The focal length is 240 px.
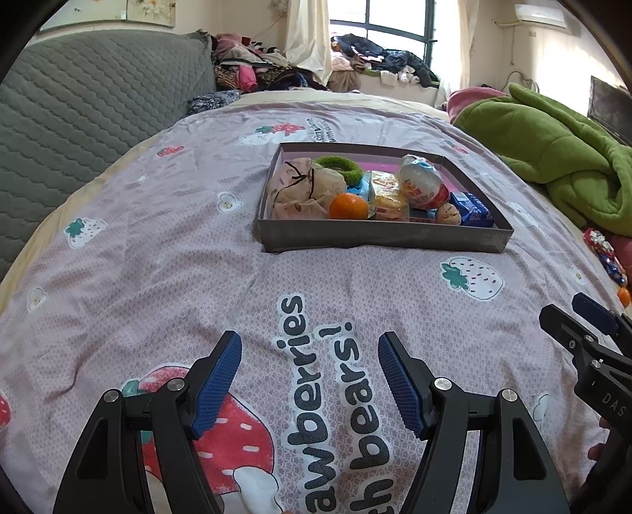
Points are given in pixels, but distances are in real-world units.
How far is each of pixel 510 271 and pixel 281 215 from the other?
0.26 meters

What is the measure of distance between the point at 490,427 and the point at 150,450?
171 mm

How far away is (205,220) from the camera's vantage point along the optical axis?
0.819ft

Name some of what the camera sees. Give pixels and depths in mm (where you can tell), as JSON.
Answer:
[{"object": "wrinkled tan walnut", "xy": [448, 216], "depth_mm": 242}, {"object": "fuzzy green hair ring", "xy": [340, 166]}, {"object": "crumpled beige drawstring cloth pouch", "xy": [300, 188], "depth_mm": 240}, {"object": "round smooth orange tangerine", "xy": [348, 206], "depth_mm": 227}, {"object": "glossy egg-shaped plastic-wrapped toy", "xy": [421, 182], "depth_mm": 229}, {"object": "shallow grey cardboard tray", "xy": [383, 237], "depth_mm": 226}]

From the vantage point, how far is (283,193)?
0.24 m

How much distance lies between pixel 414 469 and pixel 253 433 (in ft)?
0.30

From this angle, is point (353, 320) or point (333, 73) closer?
point (353, 320)

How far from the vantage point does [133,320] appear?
0.16m

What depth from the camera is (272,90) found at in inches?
55.12

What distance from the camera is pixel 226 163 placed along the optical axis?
36.6 centimetres

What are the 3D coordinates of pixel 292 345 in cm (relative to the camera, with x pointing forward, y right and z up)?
(16.0, -1.3, -5.0)

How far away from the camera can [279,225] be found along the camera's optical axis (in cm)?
21.5

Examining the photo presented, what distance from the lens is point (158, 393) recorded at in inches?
2.56

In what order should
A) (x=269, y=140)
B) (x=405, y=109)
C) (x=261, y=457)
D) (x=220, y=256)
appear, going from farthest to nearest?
(x=405, y=109) > (x=269, y=140) > (x=220, y=256) > (x=261, y=457)

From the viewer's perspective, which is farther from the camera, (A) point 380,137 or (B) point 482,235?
(A) point 380,137

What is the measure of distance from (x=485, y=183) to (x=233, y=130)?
57.6 centimetres

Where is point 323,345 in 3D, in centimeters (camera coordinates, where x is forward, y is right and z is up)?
(16.0, 0.8, -5.0)

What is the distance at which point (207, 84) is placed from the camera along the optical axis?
107.5 centimetres
